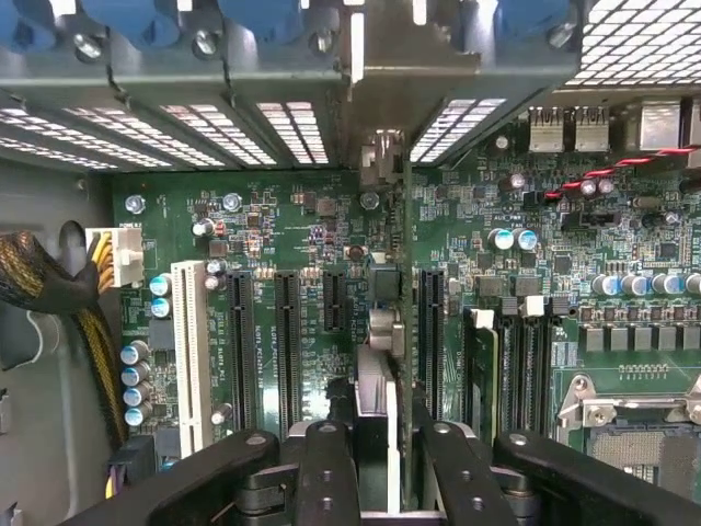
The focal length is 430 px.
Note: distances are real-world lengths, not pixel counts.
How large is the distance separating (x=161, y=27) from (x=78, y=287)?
0.096 meters

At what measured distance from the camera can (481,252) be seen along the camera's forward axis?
18.5 cm

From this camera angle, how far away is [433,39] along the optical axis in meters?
0.074

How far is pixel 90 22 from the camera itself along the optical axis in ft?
0.236

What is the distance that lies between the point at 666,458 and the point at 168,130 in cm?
23.7

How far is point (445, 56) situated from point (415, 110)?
2.3 cm

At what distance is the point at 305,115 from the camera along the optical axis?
10.0 centimetres

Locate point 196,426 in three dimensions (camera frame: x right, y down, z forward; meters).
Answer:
(-0.064, 0.066, 0.178)

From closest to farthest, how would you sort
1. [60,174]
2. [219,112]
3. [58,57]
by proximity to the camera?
[58,57]
[219,112]
[60,174]

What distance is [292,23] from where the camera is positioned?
0.227 ft

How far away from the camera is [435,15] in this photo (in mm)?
72

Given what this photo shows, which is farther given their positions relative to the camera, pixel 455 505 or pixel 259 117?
pixel 259 117

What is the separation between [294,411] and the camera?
0.620ft

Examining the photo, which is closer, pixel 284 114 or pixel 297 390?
pixel 284 114

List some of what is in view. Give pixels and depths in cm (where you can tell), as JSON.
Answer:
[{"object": "green motherboard", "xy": [273, 229], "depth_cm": 18.4}, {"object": "gpu", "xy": [404, 317]}]

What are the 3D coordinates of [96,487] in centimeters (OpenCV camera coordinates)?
(-10.6, 9.1, 17.8)

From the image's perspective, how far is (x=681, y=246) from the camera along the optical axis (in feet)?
0.603

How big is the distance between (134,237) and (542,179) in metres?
0.172
